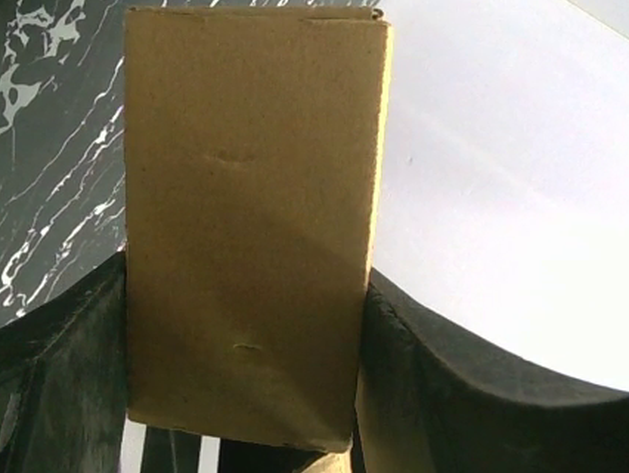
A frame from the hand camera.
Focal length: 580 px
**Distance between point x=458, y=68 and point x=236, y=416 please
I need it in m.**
Straight line: 0.738m.

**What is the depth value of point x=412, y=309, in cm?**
Maybe 10.6cm.

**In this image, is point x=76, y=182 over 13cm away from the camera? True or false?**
true

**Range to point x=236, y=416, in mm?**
The depth is 128mm.

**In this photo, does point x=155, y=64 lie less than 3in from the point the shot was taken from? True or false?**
false

